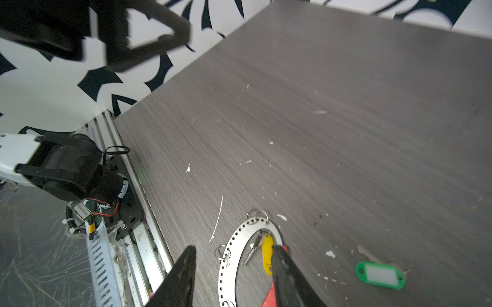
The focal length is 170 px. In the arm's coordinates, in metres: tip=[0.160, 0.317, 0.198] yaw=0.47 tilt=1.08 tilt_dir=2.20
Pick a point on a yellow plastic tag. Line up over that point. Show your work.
Yellow plastic tag: at (267, 245)
Spot straight below the gripper: (269, 268)
Error right in the image ≈ 0.000 m
Error up in the image ≈ 0.027 m
Image right, in the arm's axes = (cos(yaw), sin(yaw)) = (cos(0.47), sin(0.47)) = (0.892, 0.453)
Image up, in the arm's axes = (-sin(yaw), cos(yaw)) = (-0.453, 0.892)
Move = error right × image right + error up × image up = 0.000 × (0.892, 0.453) + 0.027 × (-0.453, 0.892) = (-0.012, 0.024) m
New position = tip + move = (0.160, 0.317) + (-0.012, 0.024) = (0.148, 0.341) m
Distance to move = √((-0.012)² + 0.024²) = 0.027 m
Already lined up (within 0.02 m)? 0.027 ≥ 0.02, so no
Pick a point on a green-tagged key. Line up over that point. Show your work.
Green-tagged key: at (376, 274)
Spot straight below the gripper: (269, 268)
Error right in the image ≈ 0.130 m
Error up in the image ≈ -0.008 m
Image right, in the arm's axes = (cos(yaw), sin(yaw)) = (cos(0.47), sin(0.47)) = (0.892, 0.453)
Image up, in the arm's axes = (-sin(yaw), cos(yaw)) = (-0.453, 0.892)
Move = error right × image right + error up × image up = 0.130 × (0.892, 0.453) + (-0.008) × (-0.453, 0.892) = (0.120, 0.052) m
New position = tip + move = (0.160, 0.317) + (0.120, 0.052) = (0.280, 0.369) m
Distance to move = √(0.120² + 0.052²) = 0.131 m
Already lined up (within 0.02 m)? 0.131 ≥ 0.02, so no
